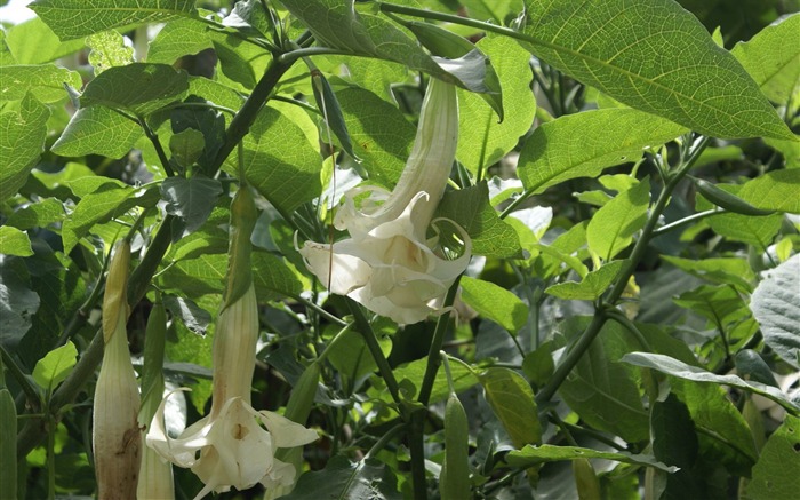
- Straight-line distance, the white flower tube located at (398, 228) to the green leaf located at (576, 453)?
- roughly 0.3 metres
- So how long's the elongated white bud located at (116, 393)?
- roughly 0.2 metres
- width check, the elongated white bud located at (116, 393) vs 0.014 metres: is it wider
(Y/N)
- Y
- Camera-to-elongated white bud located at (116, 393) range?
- roughly 1.3 metres
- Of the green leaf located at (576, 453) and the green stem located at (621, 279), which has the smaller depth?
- the green leaf
